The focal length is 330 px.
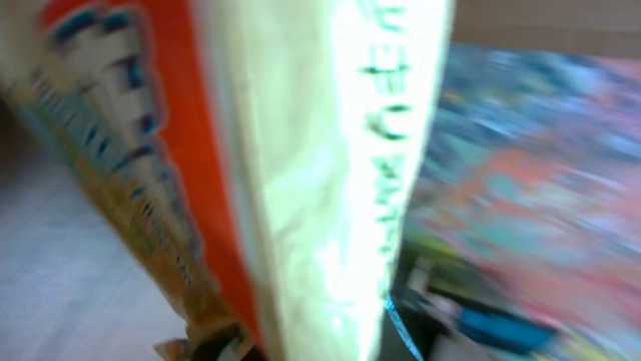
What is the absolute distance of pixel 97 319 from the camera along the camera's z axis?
0.185 meters

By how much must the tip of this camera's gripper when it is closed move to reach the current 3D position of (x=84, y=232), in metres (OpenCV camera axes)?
(-0.121, -0.008, 0.071)

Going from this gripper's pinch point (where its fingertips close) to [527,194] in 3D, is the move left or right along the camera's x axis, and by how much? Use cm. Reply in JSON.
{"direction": "right", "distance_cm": 36.5}

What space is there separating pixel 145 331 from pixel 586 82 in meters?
0.581

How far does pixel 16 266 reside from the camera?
145mm

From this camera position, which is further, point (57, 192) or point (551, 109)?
point (551, 109)

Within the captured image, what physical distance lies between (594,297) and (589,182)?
0.920 ft

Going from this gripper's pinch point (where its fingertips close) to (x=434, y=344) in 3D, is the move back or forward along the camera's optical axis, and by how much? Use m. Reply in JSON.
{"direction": "back", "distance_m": 0.032}

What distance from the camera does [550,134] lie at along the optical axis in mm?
497

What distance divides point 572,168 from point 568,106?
107 millimetres

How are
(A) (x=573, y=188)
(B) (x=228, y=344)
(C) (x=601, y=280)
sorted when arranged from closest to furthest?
1. (B) (x=228, y=344)
2. (A) (x=573, y=188)
3. (C) (x=601, y=280)

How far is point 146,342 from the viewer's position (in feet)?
0.720

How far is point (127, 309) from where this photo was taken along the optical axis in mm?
201

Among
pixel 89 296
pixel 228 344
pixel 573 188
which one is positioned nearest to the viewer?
pixel 228 344

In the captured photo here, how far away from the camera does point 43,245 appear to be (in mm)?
152

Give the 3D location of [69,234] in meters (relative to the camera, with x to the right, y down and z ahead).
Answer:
(-0.125, 0.026, 0.160)

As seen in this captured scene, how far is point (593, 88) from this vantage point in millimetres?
440

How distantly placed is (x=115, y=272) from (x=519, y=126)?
55.9 centimetres

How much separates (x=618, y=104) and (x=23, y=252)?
623mm

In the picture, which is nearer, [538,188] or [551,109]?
[551,109]

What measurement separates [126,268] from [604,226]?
0.685 m

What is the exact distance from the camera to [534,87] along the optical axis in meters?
0.474

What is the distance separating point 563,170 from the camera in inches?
20.42

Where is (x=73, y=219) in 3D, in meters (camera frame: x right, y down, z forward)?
(-0.123, 0.019, 0.160)

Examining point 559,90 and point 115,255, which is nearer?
point 115,255

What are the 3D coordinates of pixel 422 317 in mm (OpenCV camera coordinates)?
(22, 30, 72)

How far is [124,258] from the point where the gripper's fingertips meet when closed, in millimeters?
149
